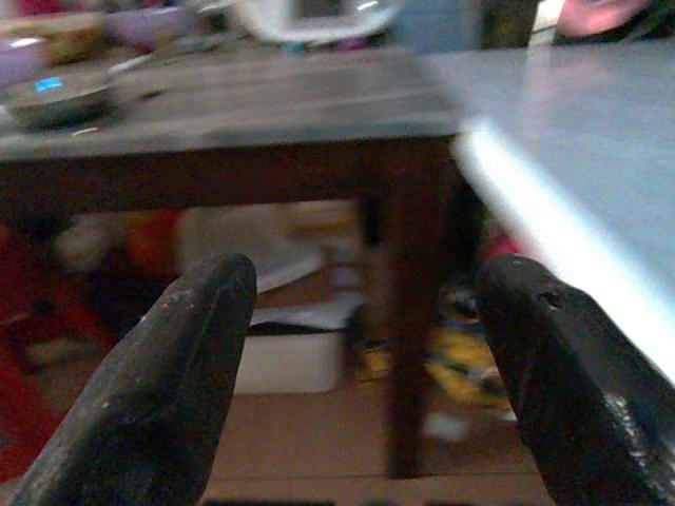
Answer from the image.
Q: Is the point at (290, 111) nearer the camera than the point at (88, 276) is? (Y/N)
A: Y
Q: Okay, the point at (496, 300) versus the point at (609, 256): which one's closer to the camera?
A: point at (496, 300)
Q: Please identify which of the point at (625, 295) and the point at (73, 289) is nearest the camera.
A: point at (625, 295)
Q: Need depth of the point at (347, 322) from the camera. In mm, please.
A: 866
